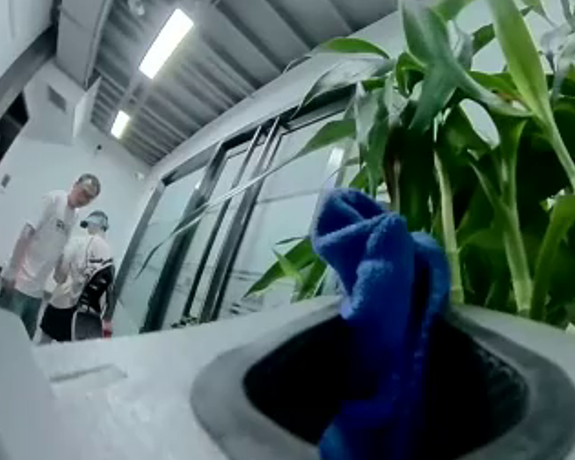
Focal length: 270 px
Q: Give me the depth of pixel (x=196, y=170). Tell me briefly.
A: I'd say 329 centimetres.
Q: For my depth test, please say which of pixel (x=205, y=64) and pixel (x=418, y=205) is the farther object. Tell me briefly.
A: Pixel (x=205, y=64) is further away.
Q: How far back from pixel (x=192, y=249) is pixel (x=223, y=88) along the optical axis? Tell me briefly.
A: About 80 centimetres further away.
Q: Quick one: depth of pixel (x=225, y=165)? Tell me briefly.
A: It's about 257 centimetres away.
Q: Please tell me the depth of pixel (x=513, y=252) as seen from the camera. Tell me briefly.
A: About 15 centimetres.
